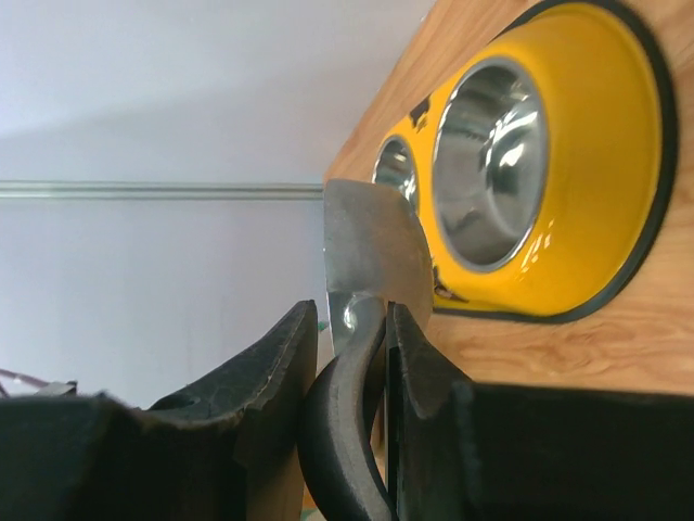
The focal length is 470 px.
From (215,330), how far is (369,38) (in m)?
0.685

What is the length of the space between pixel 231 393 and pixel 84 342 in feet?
3.253

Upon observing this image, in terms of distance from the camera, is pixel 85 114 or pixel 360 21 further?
pixel 85 114

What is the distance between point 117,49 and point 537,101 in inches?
18.49

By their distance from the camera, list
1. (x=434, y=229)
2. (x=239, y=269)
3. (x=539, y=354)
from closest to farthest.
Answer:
(x=539, y=354), (x=434, y=229), (x=239, y=269)

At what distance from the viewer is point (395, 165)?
1.634 ft

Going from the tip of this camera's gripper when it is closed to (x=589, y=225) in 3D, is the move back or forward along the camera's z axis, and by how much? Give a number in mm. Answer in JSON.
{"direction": "forward", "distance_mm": 91}

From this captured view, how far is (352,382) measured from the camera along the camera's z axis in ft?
0.334

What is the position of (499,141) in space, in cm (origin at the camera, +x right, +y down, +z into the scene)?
(11.1, -8.7, 33.4)

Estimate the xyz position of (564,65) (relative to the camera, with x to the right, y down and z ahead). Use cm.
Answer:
(11.6, -10.4, 24.2)

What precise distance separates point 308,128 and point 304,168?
0.644 feet

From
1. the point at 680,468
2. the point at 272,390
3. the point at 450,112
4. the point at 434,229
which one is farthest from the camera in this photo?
the point at 434,229

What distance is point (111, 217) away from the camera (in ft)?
3.173

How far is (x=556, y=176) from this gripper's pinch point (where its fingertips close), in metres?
0.154

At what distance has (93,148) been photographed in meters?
0.779

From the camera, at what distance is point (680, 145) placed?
0.214 metres

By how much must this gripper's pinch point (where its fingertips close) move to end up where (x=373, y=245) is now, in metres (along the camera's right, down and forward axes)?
(0.010, -0.022, 0.019)

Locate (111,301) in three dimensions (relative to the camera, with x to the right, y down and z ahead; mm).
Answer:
(-473, 82, 946)

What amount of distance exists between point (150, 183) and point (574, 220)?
919mm

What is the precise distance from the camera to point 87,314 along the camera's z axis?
0.933m

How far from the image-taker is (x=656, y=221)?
225mm

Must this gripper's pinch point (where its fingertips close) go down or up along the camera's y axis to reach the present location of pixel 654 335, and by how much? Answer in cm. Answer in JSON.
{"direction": "down", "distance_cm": 2.2}

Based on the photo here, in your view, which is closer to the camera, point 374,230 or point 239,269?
point 374,230

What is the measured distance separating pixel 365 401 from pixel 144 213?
99.0 cm

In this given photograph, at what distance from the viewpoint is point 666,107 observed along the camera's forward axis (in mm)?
218

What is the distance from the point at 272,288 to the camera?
40.56 inches

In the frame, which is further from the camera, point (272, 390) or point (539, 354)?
point (539, 354)
